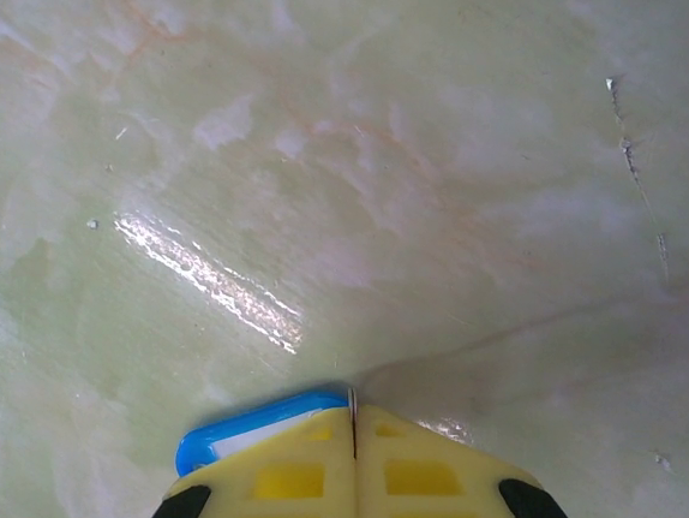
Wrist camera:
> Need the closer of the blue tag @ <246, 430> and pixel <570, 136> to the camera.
pixel <570, 136>
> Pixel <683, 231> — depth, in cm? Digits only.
8.9
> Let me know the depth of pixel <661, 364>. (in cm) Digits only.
9.5
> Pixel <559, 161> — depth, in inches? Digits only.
3.5
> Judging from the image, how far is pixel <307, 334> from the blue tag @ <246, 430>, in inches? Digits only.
1.1
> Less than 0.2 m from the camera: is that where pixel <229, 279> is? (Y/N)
Y
